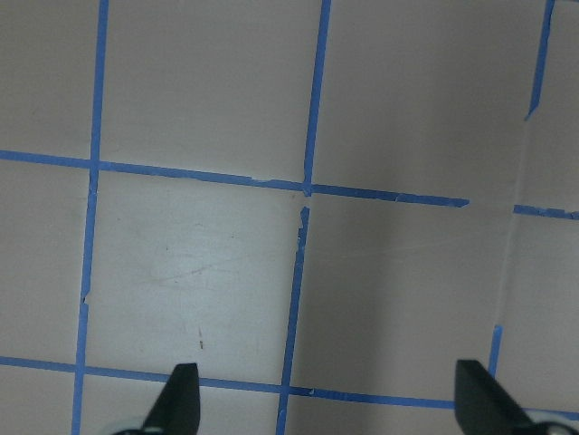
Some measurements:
The point at [38, 30] is at a depth of 45 cm.
In camera coordinates, the point at [33, 361] has a depth of 49 cm.
The distance between the camera and the point at [409, 345] comes out to 49 cm.
From the viewpoint of this photo, the point at [325, 27] is 45 cm away.
The segment joining the point at [376, 325] and the point at [33, 361] has a length of 40 cm.
